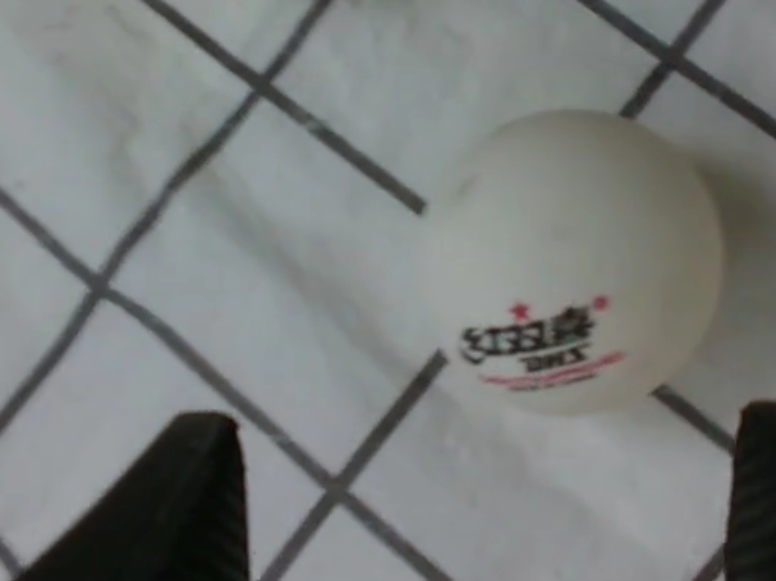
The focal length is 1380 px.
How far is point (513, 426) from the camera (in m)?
0.198
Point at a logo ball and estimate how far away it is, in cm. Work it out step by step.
Location: (571, 260)
Endpoints: (416, 263), (725, 263)
Size in the image = 725 − 416 = 309 px
True size ≈ 3.9 cm
Depth = focal length × true size / size in the image = 1380 × 3.9 / 309 = 17.4 cm
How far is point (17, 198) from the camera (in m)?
0.215
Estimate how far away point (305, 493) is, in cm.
20.0
